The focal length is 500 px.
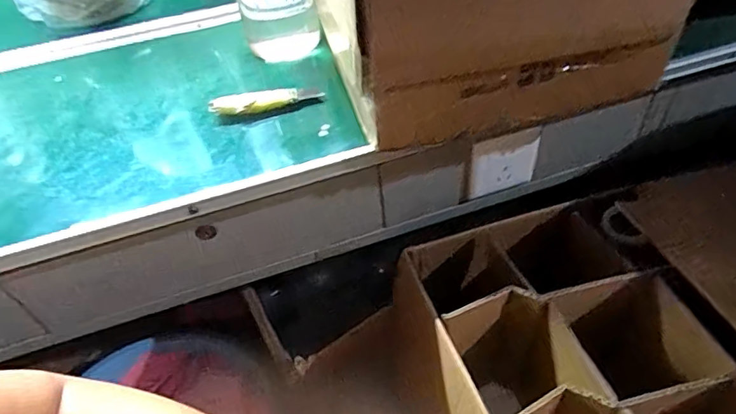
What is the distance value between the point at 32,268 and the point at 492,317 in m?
0.437

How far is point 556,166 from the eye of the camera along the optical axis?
60.4cm

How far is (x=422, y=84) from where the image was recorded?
0.407 m

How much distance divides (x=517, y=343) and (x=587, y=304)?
101 millimetres

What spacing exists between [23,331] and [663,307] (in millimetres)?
647

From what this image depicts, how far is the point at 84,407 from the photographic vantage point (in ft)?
1.079

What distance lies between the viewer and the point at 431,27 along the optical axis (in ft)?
1.229

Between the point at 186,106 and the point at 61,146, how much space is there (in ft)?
0.416

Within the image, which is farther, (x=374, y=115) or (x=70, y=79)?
(x=70, y=79)

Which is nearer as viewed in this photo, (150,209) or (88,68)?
(150,209)

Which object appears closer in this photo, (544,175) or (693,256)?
(693,256)

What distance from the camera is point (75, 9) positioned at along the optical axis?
26.37 inches

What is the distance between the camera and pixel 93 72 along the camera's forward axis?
604 mm

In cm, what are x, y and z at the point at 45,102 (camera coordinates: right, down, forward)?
(-37.2, -12.0, 57.6)

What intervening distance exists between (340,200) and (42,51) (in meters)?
0.455

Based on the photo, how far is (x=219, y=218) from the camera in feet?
1.589

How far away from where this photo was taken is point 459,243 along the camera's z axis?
0.555 meters

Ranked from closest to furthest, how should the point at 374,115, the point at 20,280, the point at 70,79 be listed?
the point at 374,115
the point at 20,280
the point at 70,79

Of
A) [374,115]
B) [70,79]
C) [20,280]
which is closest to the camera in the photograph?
[374,115]

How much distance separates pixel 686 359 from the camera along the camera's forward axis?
1.585ft

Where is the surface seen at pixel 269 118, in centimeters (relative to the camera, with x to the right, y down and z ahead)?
(-9.9, -8.9, 50.3)

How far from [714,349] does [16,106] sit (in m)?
0.787

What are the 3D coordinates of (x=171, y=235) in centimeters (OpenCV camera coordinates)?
(-18.9, 2.8, 48.2)
